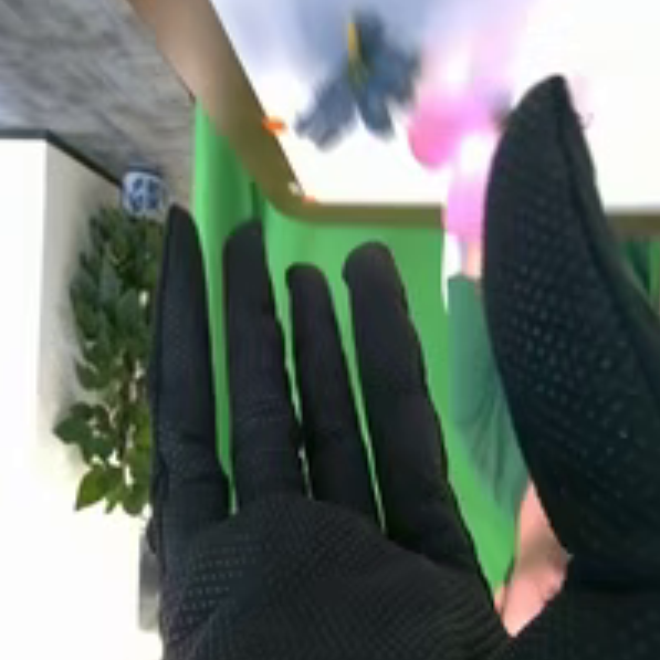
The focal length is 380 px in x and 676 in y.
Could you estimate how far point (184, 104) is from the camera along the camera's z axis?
207.9 cm

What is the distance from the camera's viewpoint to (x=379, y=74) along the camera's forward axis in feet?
0.44

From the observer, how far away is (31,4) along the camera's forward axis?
4.872 feet

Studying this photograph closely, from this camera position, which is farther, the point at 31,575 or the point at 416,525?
the point at 31,575

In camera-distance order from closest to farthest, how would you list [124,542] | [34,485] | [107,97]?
1. [107,97]
2. [34,485]
3. [124,542]

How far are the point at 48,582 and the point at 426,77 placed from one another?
10.671 feet

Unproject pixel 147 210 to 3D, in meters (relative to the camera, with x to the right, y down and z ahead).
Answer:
(-1.361, -0.502, 2.750)

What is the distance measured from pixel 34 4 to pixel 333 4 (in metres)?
1.94

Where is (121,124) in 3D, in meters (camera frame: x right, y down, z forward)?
(-1.263, -0.700, 2.222)

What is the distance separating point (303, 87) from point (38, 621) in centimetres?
323.2

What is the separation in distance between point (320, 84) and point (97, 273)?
10.653 feet

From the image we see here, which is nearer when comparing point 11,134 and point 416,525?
point 416,525

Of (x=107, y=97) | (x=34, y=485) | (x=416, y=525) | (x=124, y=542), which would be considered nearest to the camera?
(x=416, y=525)

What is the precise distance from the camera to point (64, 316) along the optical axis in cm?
258.5

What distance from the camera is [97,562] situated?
290.1 centimetres

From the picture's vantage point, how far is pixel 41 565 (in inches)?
96.53

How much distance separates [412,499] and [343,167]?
0.457ft

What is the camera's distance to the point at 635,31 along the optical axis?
117 millimetres

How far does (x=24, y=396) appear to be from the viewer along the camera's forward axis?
2356 millimetres

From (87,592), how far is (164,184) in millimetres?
1877

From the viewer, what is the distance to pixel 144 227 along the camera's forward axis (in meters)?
2.84

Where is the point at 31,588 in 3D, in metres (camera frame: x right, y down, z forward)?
(-1.982, 0.966, 2.393)

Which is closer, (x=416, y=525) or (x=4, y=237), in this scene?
(x=416, y=525)
